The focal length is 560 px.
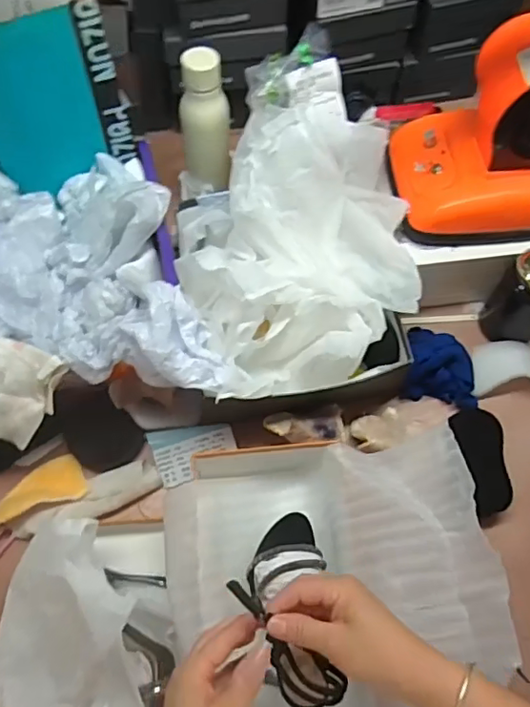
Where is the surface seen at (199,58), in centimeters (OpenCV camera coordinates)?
(-8.2, -37.0, 70.7)

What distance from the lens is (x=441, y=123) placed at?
721 mm

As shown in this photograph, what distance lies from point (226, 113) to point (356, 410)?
43.9 cm

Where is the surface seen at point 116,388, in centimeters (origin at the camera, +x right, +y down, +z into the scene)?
(-17.8, 4.2, 67.3)

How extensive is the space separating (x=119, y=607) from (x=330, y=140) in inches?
23.21

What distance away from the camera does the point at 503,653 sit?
497 mm

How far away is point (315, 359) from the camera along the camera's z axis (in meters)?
0.669

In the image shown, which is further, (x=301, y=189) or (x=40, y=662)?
(x=301, y=189)

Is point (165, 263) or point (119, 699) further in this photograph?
point (165, 263)

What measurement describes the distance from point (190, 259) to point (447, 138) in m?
0.361

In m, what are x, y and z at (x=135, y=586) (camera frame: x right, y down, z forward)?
(-0.144, 0.258, 0.622)

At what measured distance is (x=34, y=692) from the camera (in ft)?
1.653

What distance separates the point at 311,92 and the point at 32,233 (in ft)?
1.252

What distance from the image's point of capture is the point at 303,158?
2.265ft

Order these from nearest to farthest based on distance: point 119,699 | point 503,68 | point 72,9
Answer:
point 119,699 < point 72,9 < point 503,68

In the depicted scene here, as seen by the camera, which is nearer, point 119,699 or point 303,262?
point 119,699

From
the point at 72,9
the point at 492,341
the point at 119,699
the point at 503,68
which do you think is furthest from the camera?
the point at 492,341

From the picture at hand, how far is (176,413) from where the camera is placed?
27.82 inches

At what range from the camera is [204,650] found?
1.364ft

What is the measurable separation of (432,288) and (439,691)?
0.591 m

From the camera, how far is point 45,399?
0.613 metres

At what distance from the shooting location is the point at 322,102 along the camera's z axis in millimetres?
721

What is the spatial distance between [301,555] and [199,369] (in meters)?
0.229
